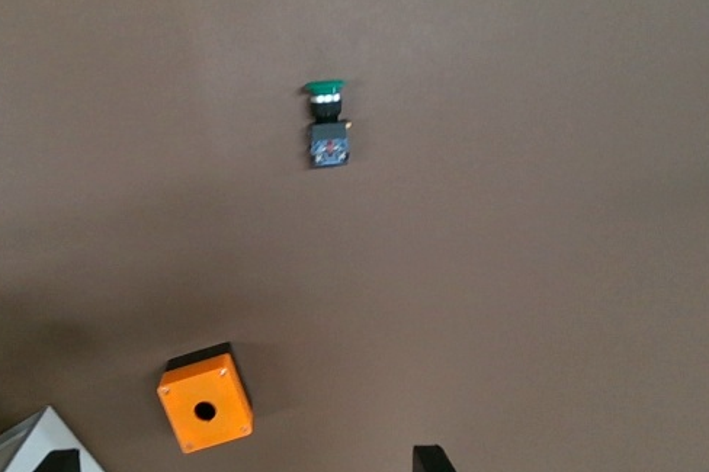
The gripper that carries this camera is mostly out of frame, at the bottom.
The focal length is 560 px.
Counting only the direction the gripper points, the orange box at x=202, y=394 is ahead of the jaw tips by 0.374 m.
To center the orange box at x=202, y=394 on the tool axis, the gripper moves 0.066 m left and 0.123 m down.
